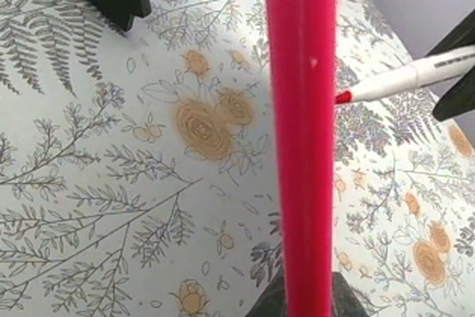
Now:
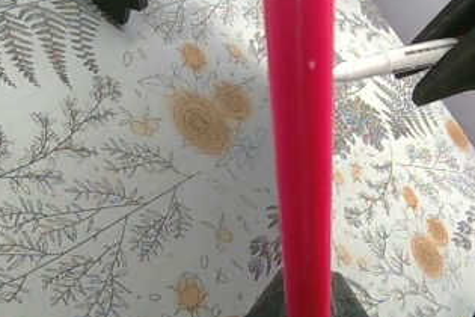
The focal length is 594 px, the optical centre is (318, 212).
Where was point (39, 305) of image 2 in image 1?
[41, 312]
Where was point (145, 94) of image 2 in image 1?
[148, 100]
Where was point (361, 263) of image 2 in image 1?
[362, 269]
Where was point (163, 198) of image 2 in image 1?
[165, 204]
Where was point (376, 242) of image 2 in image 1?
[378, 248]
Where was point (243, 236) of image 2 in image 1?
[245, 242]
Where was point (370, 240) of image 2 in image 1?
[372, 247]
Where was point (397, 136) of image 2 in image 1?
[400, 142]
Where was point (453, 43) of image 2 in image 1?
moved
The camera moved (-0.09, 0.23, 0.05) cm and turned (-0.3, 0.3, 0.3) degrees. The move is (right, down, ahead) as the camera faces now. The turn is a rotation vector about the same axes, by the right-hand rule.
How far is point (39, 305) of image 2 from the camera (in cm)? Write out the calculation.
Same point in image 1: (41, 312)
Lens distortion: small
Corrected for the turn = (41, 312) rotated by (0.3, -0.3, -0.3) degrees = (38, 311)
Parallax in y = 311 - 305 = 6 px, too small to triangulate
Estimated depth ≈ 24.5 cm
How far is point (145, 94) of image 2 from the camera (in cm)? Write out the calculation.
Same point in image 1: (148, 100)
Lens distortion: small
Corrected for the turn = (148, 100) rotated by (0.3, -0.3, -0.3) degrees = (144, 98)
Parallax in y = 98 - 94 = 4 px, too small to triangulate
Estimated depth ≈ 34.7 cm
